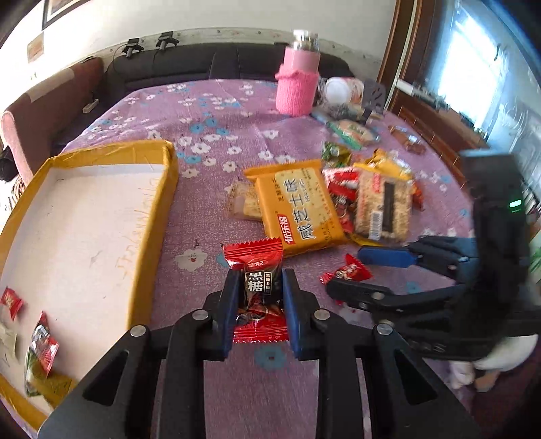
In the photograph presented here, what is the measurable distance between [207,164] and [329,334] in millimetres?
240

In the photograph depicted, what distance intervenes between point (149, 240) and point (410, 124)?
4.647 feet

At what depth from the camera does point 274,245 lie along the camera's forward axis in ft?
0.426

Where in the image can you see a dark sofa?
(189, 68)

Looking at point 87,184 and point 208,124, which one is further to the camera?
point 208,124

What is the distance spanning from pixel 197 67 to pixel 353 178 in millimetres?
1351

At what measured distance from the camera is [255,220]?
206mm

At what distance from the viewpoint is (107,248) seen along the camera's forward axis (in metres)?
0.160

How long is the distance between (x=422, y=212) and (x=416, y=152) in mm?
233

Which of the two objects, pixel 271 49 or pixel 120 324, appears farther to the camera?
pixel 271 49

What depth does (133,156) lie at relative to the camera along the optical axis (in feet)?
0.709

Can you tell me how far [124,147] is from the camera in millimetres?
207

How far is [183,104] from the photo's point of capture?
1.290 feet

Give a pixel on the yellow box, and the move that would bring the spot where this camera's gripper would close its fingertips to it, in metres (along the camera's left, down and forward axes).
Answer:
(156,216), offset (0.082, -0.039, 0.019)

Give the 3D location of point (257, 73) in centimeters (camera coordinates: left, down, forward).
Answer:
(2.0, -98.3, 113.0)

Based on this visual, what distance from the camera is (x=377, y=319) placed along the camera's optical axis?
10.0cm

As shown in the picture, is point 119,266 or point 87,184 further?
point 87,184

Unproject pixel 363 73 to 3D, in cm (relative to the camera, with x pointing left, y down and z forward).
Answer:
(-88.8, -127.3, 128.8)

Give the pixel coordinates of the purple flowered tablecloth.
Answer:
(210, 111)

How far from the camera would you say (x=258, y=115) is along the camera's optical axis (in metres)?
0.344
